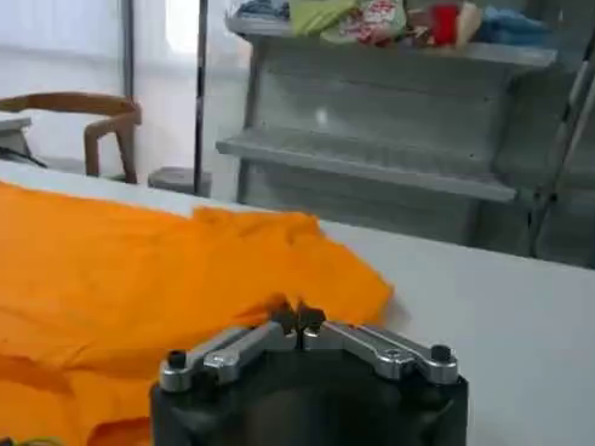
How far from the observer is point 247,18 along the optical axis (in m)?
1.161

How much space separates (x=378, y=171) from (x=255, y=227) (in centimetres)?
77.7

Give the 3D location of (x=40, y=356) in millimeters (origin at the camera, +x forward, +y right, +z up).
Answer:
(238, -158, -82)

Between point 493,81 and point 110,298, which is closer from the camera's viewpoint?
point 110,298

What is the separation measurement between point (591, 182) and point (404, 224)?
2.006 ft

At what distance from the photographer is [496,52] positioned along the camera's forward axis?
1.052m

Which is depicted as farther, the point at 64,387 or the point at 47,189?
the point at 47,189

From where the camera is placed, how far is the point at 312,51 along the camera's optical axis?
1478mm

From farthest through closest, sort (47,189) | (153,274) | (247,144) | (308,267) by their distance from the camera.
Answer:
(247,144), (47,189), (308,267), (153,274)

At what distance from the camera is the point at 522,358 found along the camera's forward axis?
32.1cm

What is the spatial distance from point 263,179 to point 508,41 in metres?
0.956

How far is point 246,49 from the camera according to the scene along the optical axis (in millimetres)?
1477

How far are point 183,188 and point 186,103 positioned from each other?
0.500m

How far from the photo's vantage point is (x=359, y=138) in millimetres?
1535

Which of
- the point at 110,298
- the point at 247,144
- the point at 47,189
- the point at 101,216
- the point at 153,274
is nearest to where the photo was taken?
the point at 110,298

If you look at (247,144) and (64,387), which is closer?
(64,387)

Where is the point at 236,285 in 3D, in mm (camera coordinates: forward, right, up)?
(365, -56, -57)

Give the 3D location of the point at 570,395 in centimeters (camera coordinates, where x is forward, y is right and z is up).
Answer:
(28.7, 19.4, -12.3)

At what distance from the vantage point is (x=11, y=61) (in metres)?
2.030

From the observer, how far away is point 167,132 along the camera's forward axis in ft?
6.397

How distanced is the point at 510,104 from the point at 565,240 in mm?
493

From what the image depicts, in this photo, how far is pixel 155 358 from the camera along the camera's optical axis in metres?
0.252

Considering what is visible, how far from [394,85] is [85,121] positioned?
4.766ft
